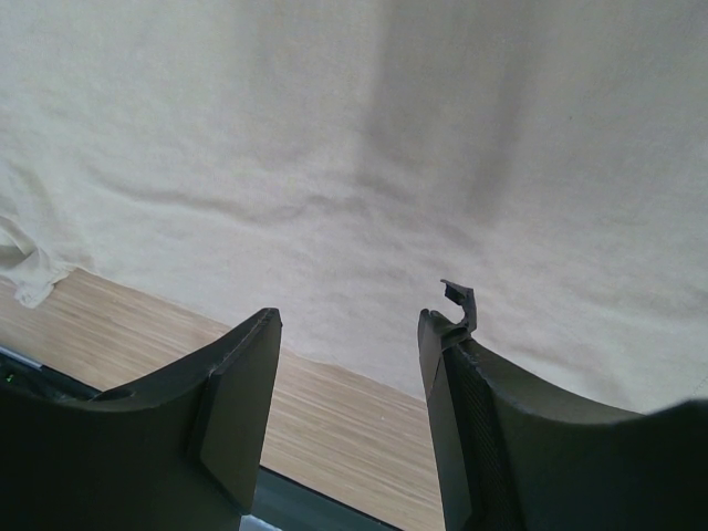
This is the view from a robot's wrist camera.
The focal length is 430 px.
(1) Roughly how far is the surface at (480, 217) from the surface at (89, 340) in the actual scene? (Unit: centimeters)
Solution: approx. 36.5 centimeters
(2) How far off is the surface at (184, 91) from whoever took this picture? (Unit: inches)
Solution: approx. 7.8 inches
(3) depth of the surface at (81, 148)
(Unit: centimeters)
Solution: approx. 24.5 centimeters
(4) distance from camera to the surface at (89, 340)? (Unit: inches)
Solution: approx. 15.1 inches
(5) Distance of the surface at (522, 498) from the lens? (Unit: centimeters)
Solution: approx. 6.5 centimeters
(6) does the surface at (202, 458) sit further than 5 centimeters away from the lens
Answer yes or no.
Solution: yes
